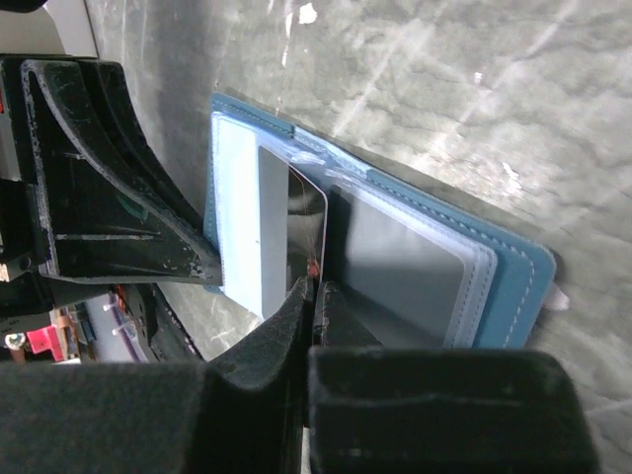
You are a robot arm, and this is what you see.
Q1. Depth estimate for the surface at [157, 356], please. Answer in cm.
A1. About 42.1 cm

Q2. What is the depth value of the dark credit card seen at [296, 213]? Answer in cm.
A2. About 16.3 cm

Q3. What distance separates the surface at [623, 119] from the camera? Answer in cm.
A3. About 7.8 cm

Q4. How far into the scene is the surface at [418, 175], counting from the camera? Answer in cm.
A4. About 12.1 cm

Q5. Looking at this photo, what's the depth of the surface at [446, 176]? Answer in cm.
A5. About 11.3 cm

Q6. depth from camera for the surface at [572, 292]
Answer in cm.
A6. About 9.5 cm

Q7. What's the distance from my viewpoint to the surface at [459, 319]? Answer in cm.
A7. About 11.7 cm

